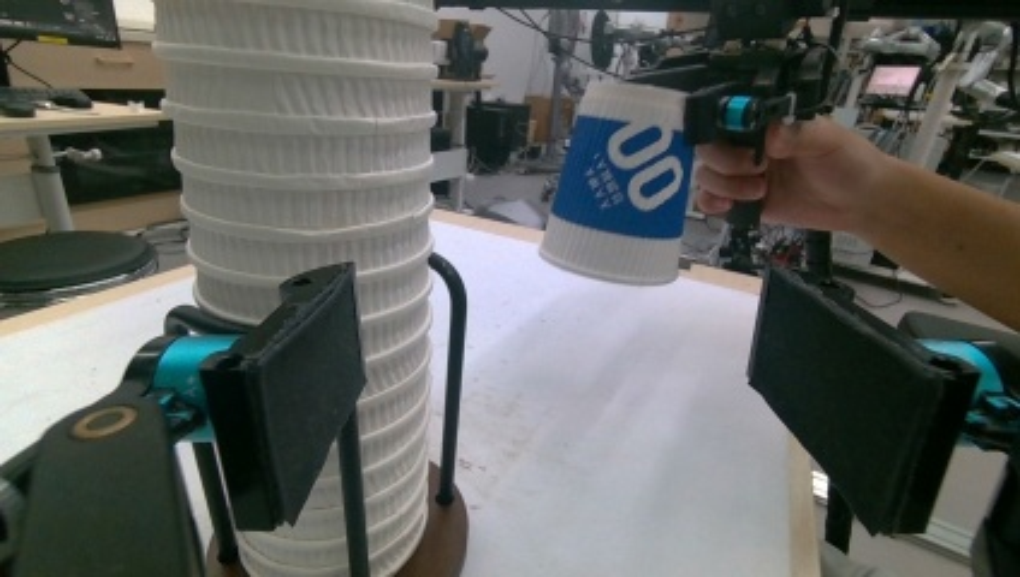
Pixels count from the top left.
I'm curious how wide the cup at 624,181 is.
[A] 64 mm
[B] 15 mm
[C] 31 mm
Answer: [A] 64 mm
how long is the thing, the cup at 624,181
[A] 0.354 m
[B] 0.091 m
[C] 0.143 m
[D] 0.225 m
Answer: [B] 0.091 m
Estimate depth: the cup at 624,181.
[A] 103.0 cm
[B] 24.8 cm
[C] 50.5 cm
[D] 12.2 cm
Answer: [B] 24.8 cm
